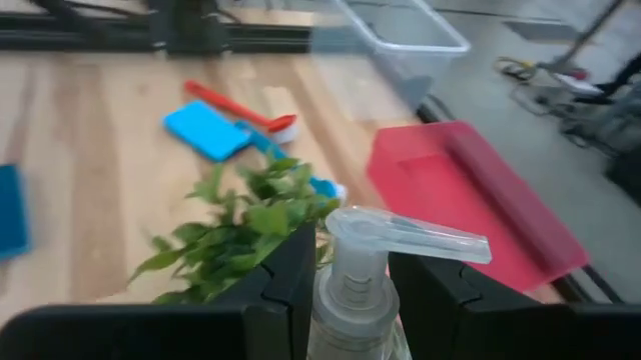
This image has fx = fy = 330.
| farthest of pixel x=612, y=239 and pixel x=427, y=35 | Pixel x=612, y=239. |
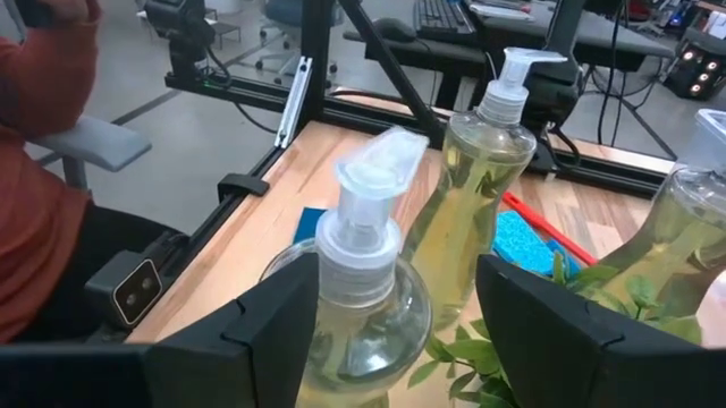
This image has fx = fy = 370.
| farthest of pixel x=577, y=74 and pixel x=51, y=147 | Pixel x=51, y=147. |
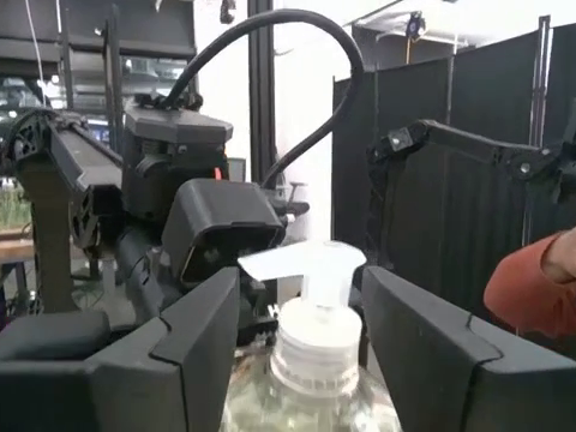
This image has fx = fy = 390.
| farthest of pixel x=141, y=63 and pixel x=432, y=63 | Pixel x=141, y=63. |
